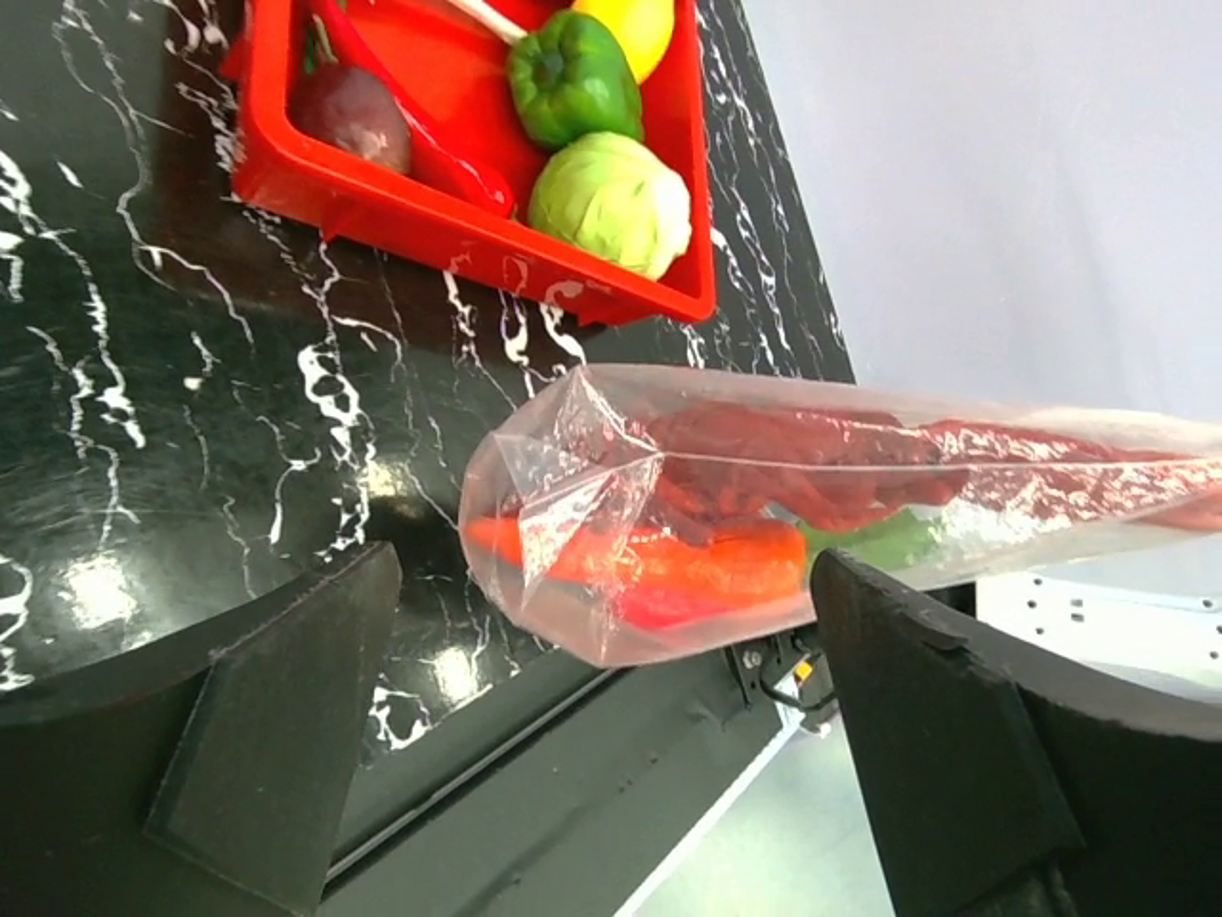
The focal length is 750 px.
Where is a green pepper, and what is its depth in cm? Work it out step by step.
Location: (575, 86)
Opposite edges: (511, 84), (630, 72)
Size in the image = √((630 - 511)² + (84 - 72)²) = 120 px
Physical size ≈ 7.5 cm
Distance from the camera = focal length × physical size / size in the image = 750 × 7.5 / 120 = 46.9 cm
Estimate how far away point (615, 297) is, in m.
0.451
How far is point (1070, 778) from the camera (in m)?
0.065
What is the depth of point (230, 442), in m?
0.334
